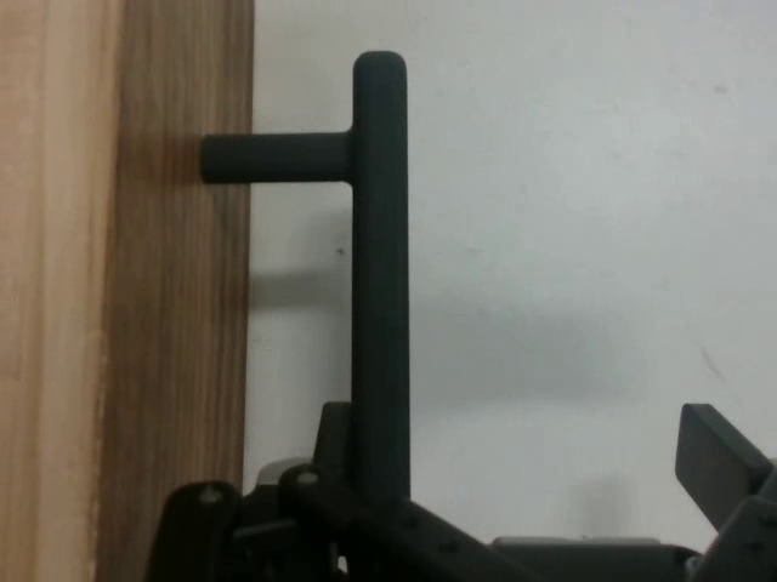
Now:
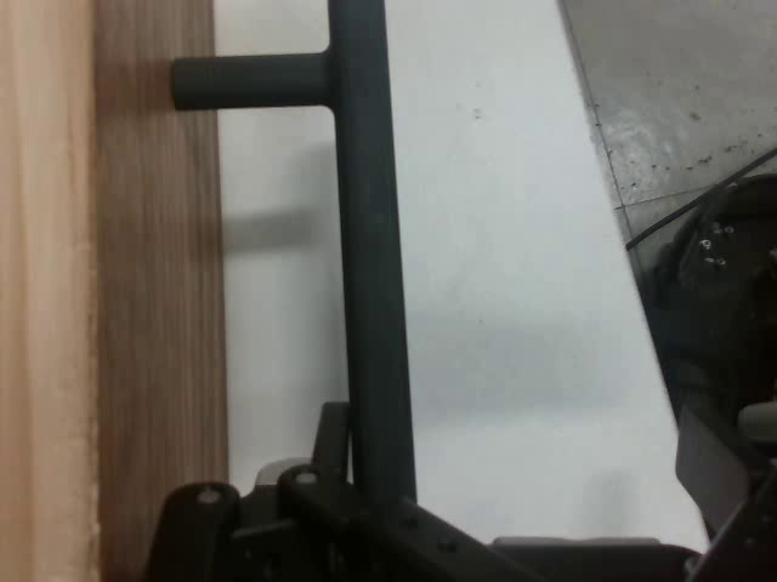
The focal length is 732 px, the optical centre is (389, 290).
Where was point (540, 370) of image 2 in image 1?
out of view
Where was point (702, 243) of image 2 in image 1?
out of view
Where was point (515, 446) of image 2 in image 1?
out of view
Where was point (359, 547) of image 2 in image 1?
on the gripper
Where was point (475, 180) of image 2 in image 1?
out of view
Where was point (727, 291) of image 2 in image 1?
out of view
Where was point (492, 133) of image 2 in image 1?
out of view
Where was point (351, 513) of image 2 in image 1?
on the gripper
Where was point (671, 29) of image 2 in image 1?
out of view
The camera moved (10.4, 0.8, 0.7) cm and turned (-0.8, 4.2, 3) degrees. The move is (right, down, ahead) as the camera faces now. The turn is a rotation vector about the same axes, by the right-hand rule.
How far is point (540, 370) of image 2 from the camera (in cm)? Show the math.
Same point in image 1: out of view, so can't triangulate
Depth ≈ 24.8 cm
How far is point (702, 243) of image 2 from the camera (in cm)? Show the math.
Same point in image 1: out of view, so can't triangulate
Depth ≈ 67.6 cm
